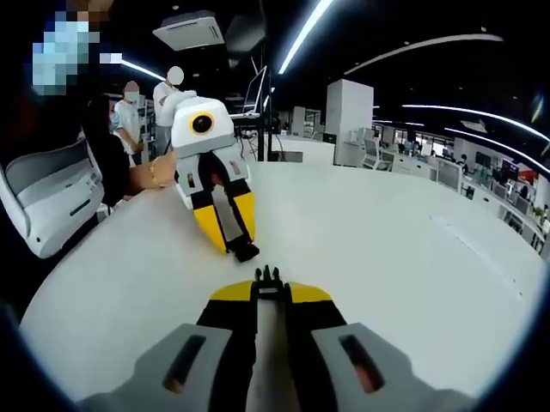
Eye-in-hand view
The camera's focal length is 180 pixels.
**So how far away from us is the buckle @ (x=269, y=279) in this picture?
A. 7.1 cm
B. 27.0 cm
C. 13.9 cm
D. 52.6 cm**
C

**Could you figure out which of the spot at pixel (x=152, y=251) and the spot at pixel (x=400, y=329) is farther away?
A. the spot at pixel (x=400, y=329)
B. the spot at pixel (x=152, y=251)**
B

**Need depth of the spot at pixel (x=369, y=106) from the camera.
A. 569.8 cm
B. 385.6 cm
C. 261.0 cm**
B

